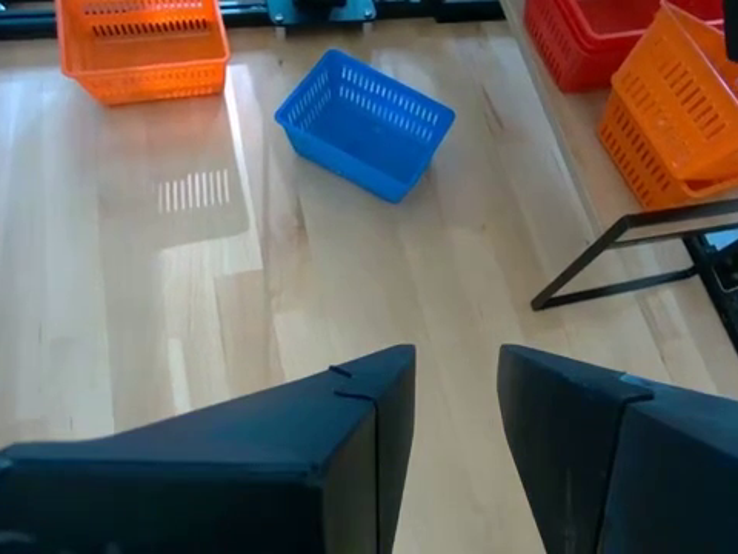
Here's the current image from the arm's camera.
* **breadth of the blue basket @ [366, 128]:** 162 millimetres
